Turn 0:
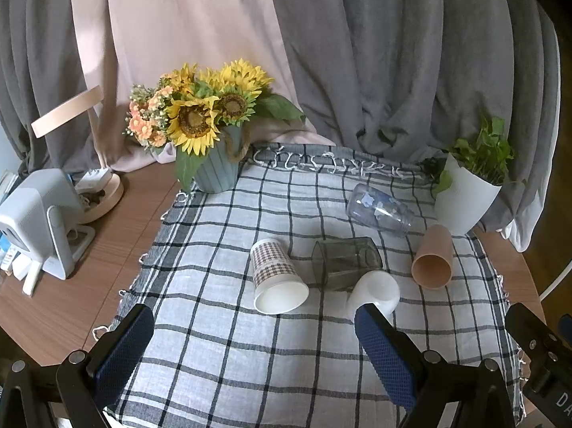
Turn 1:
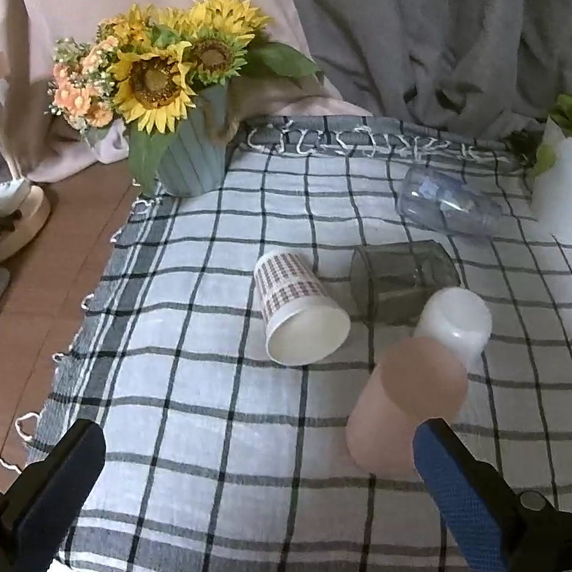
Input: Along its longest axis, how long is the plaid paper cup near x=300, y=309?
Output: 10.3 cm
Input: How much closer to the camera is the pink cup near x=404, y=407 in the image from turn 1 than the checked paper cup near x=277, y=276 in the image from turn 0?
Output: 10.3 cm
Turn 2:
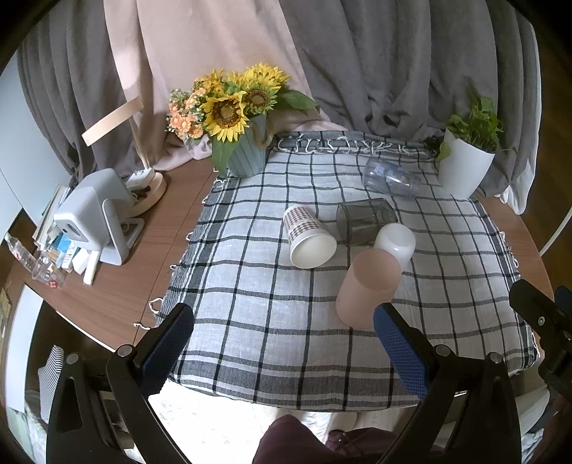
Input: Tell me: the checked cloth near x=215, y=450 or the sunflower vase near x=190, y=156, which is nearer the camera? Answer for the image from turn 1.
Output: the checked cloth
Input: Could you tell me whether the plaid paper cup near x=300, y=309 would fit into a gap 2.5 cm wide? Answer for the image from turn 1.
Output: no
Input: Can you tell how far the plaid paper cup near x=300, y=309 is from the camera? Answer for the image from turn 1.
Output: 29.1 cm
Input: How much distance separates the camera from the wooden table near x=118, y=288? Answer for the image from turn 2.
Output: 36.9 cm
